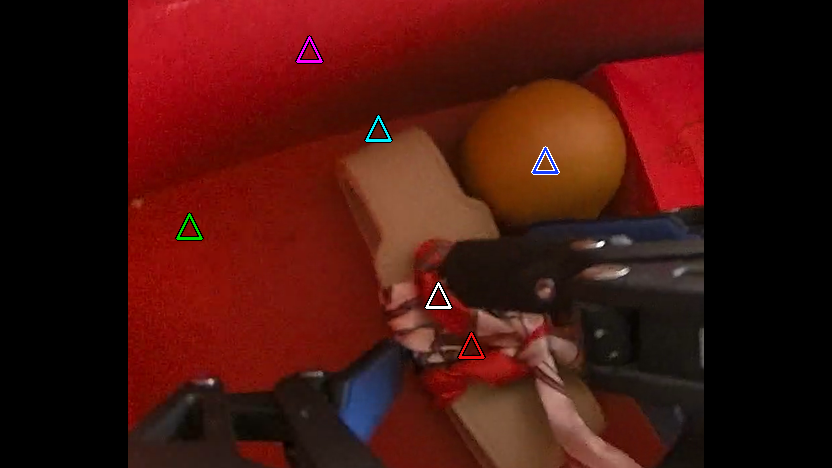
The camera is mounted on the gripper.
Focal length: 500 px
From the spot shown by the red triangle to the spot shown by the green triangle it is eleven centimetres.
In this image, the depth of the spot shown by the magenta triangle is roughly twelve centimetres.
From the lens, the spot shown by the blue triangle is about sixteen centimetres away.
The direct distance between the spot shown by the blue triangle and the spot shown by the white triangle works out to six centimetres.
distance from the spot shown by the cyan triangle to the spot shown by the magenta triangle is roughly eight centimetres
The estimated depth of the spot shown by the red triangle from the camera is sixteen centimetres.
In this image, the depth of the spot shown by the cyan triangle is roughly twenty centimetres.
